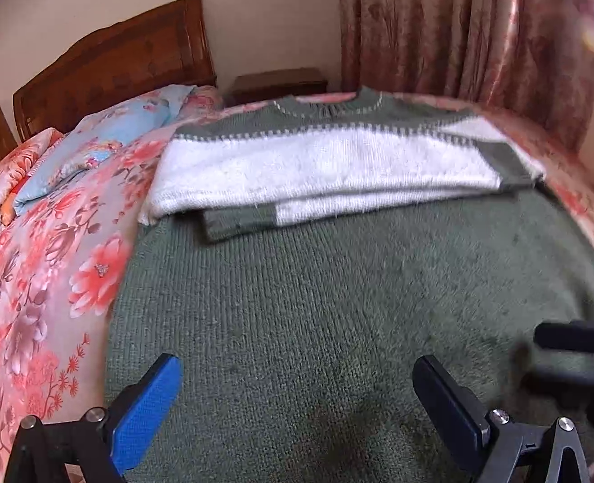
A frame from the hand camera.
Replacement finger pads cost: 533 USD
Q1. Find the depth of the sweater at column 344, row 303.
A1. approximately 14.9 cm

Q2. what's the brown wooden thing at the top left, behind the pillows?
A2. bed headboard

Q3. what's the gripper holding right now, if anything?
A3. nothing

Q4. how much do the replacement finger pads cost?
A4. 533 USD

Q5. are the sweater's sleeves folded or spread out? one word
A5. folded

